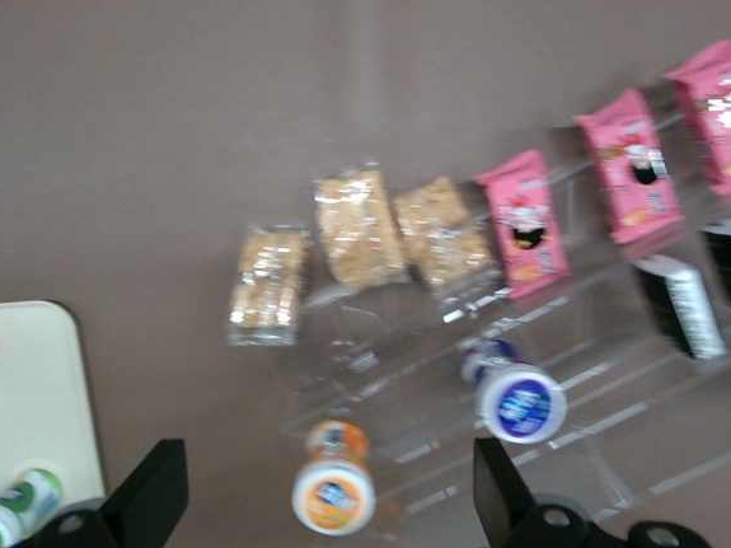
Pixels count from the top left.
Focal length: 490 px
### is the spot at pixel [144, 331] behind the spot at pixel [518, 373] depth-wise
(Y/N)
Y.

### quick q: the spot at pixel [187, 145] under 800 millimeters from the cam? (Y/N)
Y.

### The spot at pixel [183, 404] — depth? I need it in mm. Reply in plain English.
Along the camera's viewing axis, the spot at pixel [183, 404] is 525 millimeters out.

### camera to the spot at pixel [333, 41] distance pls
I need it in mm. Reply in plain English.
The spot at pixel [333, 41] is at a depth of 466 millimeters.

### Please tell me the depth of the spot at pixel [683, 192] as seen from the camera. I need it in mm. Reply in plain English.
From the viewpoint of this photo, the spot at pixel [683, 192] is 484 millimeters away.

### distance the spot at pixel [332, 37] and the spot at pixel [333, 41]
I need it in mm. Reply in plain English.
From the spot at pixel [332, 37] to the spot at pixel [333, 41] it is 4 millimeters.

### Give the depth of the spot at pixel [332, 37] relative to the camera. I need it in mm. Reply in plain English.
The camera sees the spot at pixel [332, 37] at a depth of 466 millimeters.

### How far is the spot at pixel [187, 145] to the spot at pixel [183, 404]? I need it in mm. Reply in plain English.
Taking depth into account, the spot at pixel [187, 145] and the spot at pixel [183, 404] are 272 millimeters apart.

